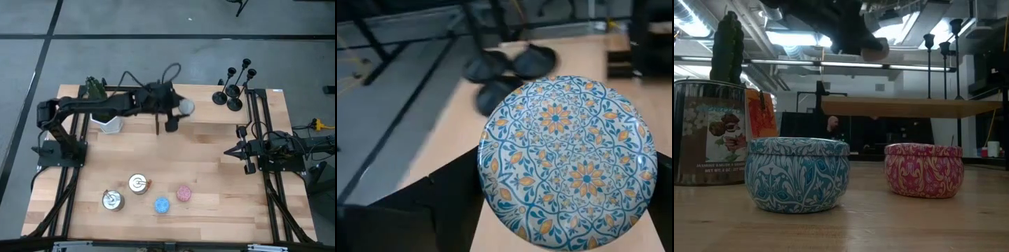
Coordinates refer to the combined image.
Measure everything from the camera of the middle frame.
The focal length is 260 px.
Operator: How far away does the round patterned tin at column 569, row 157 sit from the point where this was shot in cm?
Robot: 8.4 cm
